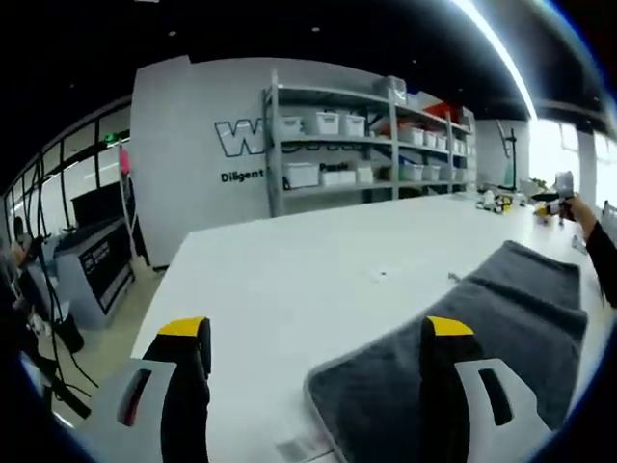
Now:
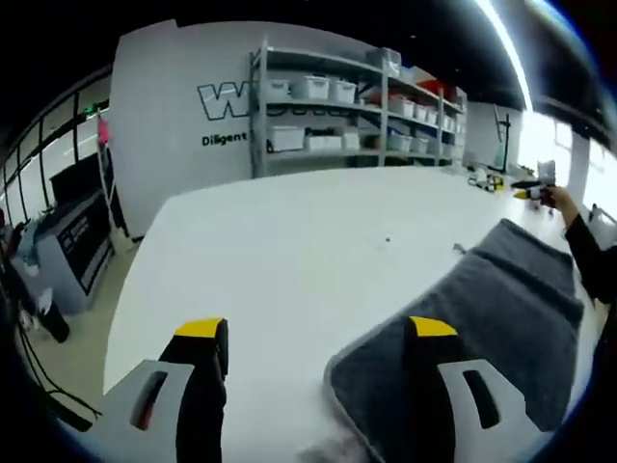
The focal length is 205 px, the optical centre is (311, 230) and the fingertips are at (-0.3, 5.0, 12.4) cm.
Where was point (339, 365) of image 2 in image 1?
[318, 375]
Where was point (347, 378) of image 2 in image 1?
[326, 387]
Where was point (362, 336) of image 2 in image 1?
[343, 355]
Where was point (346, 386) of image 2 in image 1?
[324, 393]
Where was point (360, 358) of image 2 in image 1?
[339, 372]
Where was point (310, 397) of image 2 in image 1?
[292, 402]
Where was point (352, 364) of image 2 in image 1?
[330, 376]
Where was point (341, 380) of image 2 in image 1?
[321, 388]
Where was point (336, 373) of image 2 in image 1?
[316, 382]
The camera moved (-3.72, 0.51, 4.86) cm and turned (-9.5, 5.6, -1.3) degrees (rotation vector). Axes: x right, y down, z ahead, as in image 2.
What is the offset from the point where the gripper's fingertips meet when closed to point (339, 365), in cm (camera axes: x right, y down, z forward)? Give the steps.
Match in image 1: (318, 375)
Lens distortion: too large to triangulate
Depth ≈ 15.2 cm
Right of the camera ≈ 2.4 cm
Down from the camera ≈ 11.9 cm
Offset = (right, down, depth) - fingertips = (2.4, 11.9, 15.2) - (-0.3, 5.0, 12.4) = (2.7, 6.9, 2.8) cm
Between the fingers? no
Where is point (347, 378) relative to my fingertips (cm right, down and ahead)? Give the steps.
Match in image 1: (326, 387)
Lens distortion: too large to triangulate
Depth ≈ 13.8 cm
Right of the camera ≈ 3.0 cm
Down from the camera ≈ 12.5 cm
Offset = (right, down, depth) - fingertips = (3.0, 12.5, 13.8) - (-0.3, 5.0, 12.4) = (3.3, 7.5, 1.4) cm
Between the fingers? no
